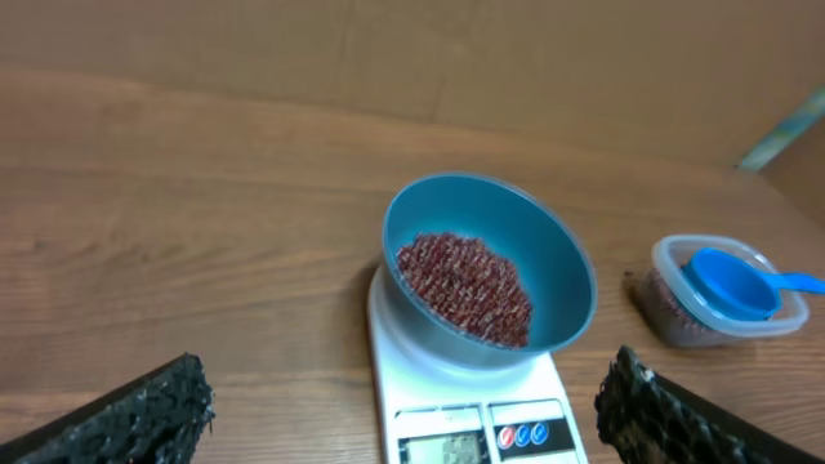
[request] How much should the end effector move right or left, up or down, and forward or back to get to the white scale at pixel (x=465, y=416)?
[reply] 3.8 cm right, 18.3 cm down and 14.4 cm forward
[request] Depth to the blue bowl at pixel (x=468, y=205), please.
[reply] 37.9 cm
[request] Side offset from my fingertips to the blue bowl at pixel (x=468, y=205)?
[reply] 4.9 cm right
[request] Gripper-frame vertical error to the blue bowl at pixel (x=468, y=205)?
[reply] 7.2 cm down
